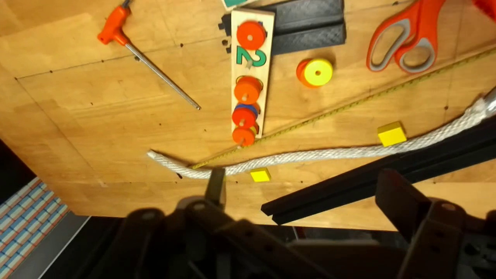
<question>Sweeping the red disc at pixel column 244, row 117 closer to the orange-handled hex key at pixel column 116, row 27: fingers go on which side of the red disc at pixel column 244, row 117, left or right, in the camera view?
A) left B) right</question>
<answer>B</answer>
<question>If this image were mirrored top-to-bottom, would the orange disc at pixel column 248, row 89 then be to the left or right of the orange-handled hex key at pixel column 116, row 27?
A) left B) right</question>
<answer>B</answer>
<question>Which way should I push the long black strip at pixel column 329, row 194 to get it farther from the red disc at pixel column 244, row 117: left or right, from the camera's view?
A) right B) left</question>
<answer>A</answer>
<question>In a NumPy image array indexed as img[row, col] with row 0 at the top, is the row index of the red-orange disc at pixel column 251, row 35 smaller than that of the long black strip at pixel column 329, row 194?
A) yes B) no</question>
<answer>A</answer>
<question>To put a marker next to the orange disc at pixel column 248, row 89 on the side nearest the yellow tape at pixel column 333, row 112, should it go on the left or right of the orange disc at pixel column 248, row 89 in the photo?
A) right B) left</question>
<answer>A</answer>
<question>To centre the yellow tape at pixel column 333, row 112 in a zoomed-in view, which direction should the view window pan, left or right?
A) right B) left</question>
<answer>A</answer>
